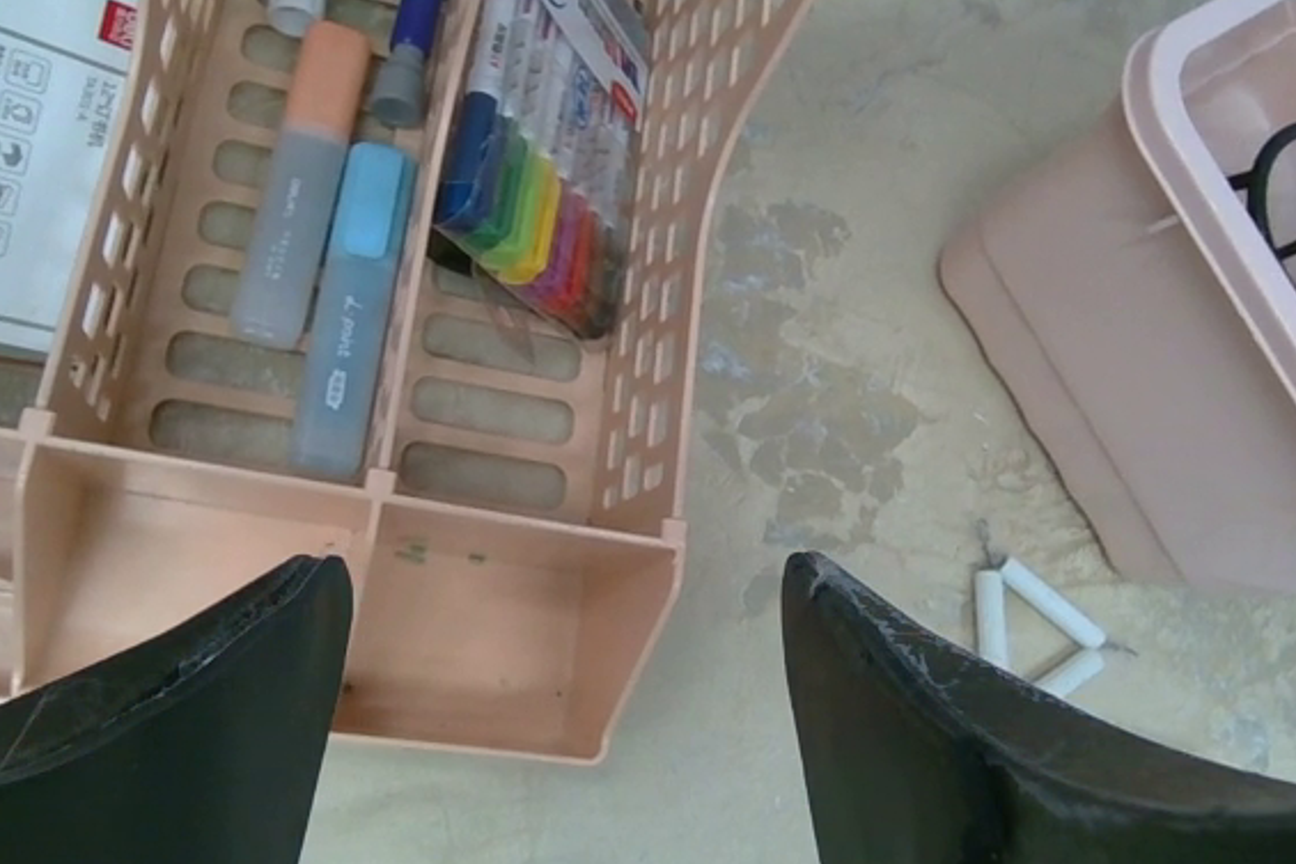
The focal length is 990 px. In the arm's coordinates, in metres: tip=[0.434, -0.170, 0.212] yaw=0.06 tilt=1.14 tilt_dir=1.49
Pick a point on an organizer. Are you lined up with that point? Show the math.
Organizer: at (74, 521)
Spot straight below the gripper: (410, 646)
Gap right in the picture ~ -0.097 m
Gap up in the picture ~ 0.030 m
Picture right, in the arm's axes = (cos(yaw), sin(yaw)) = (cos(0.06), sin(0.06)) = (0.998, 0.060)
Picture up, in the arm's axes = (-sin(yaw), cos(yaw)) = (-0.060, 0.998)
Move = gap right * picture right + gap up * picture up = -0.097 * (0.998, 0.060) + 0.030 * (-0.060, 0.998) = (-0.099, 0.024) m
Target = tip + move = (0.434, -0.170) + (-0.099, 0.024) = (0.335, -0.146) m
Length of the move = sqrt((-0.099)**2 + 0.024**2) = 0.102 m
Lined up (within 0.02 m)? 0.102 >= 0.02, so no
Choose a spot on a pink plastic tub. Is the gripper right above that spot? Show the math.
Pink plastic tub: at (1276, 468)
Spot straight below the gripper: (410, 646)
Gap right in the picture ~ 0.262 m
Gap up in the picture ~ 0.055 m
Picture right, in the arm's axes = (cos(yaw), sin(yaw)) = (cos(0.06), sin(0.06)) = (0.998, 0.060)
Picture up, in the arm's axes = (-sin(yaw), cos(yaw)) = (-0.060, 0.998)
Move = gap right * picture right + gap up * picture up = 0.262 * (0.998, 0.060) + 0.055 * (-0.060, 0.998) = (0.258, 0.071) m
Target = tip + move = (0.434, -0.170) + (0.258, 0.071) = (0.692, -0.099) m
Length of the move = sqrt(0.258**2 + 0.071**2) = 0.268 m
Lined up (within 0.02 m)? 0.268 >= 0.02, so no
